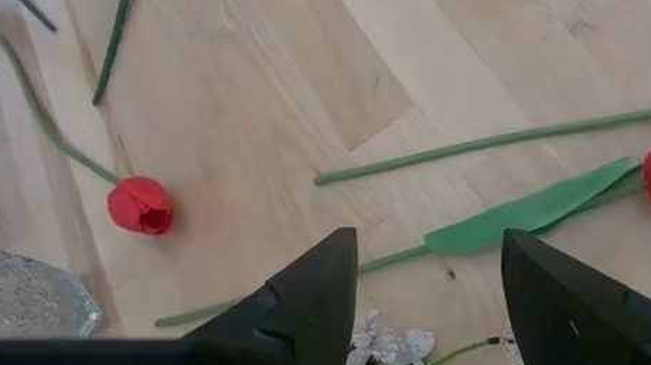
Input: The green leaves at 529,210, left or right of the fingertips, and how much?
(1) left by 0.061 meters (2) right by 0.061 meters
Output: 2
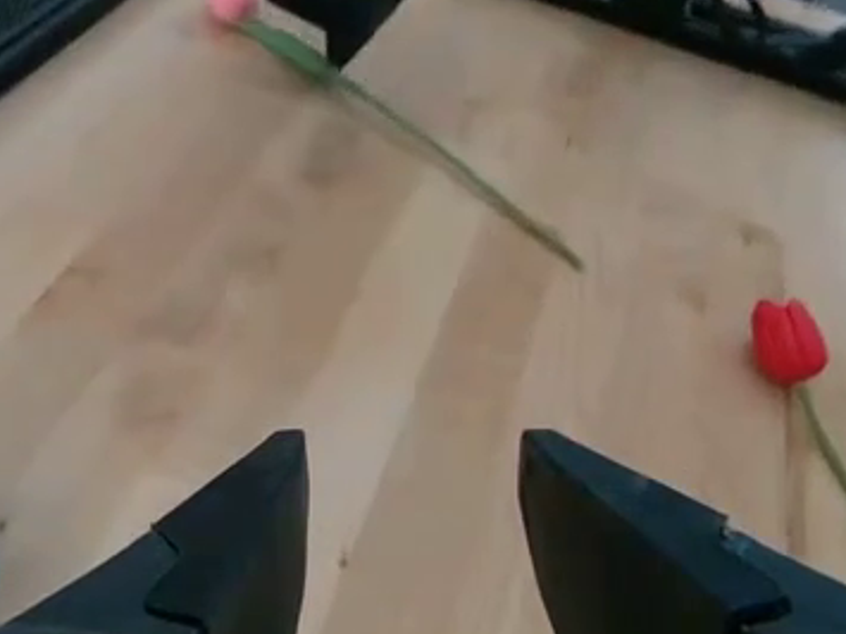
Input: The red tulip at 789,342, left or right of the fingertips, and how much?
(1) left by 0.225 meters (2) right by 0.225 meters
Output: 2
